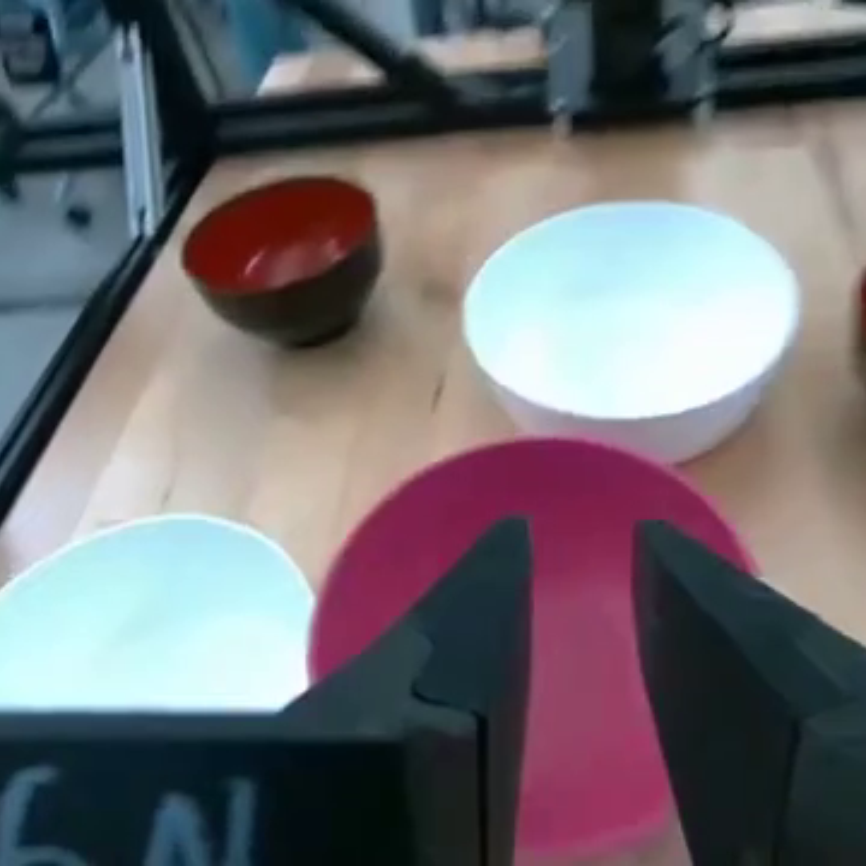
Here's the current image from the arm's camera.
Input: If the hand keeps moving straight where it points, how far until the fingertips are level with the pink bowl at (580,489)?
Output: 19 cm
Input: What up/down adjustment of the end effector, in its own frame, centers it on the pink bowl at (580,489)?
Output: 7 cm down
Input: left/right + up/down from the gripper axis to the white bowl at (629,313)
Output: 6 cm to the right, 4 cm down
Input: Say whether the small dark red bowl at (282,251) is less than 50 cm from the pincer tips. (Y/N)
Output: Y
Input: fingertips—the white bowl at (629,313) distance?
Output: 36 cm
